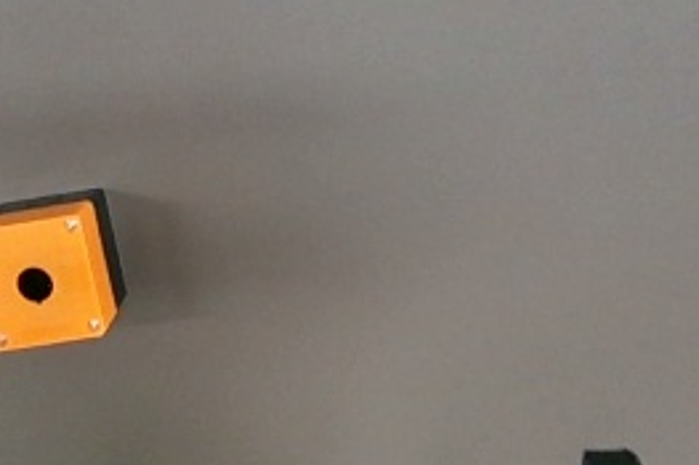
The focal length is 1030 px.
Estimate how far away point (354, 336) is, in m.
0.688
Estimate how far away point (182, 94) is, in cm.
66.0
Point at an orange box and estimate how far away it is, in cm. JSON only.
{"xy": [43, 253], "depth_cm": 61.3}
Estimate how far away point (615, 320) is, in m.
0.685
